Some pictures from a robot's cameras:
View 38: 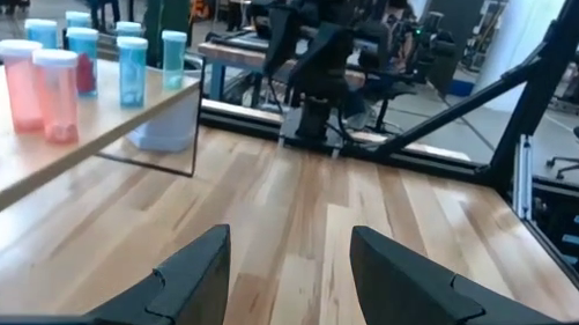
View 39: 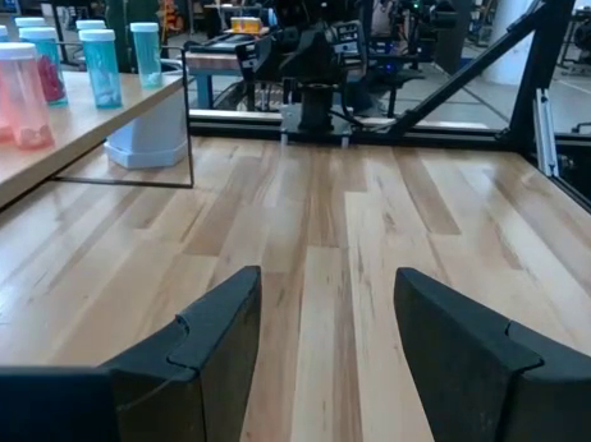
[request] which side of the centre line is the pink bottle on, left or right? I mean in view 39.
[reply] left
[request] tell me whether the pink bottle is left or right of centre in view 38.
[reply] left
